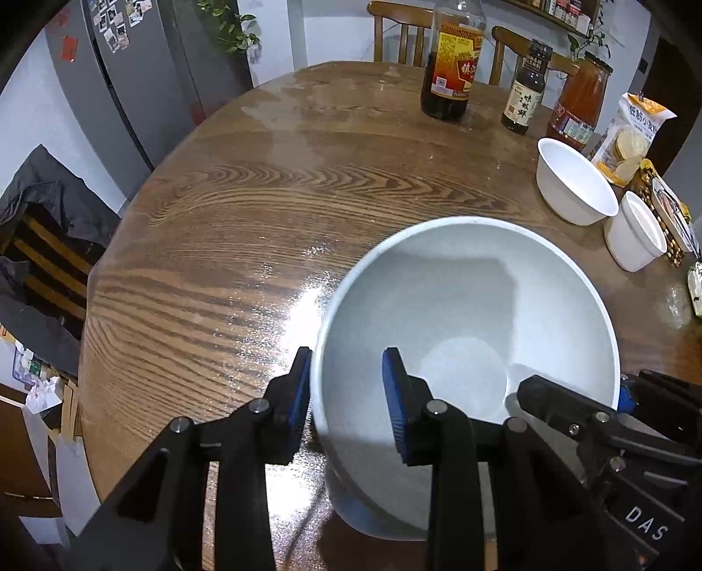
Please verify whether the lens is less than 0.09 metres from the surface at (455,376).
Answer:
nope
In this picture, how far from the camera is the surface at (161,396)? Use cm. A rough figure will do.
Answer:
14 centimetres
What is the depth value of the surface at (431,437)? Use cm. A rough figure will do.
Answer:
7 centimetres
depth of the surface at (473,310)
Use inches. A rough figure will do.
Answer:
6 inches
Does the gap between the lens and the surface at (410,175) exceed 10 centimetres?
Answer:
yep
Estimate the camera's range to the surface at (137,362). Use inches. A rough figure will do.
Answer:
6 inches
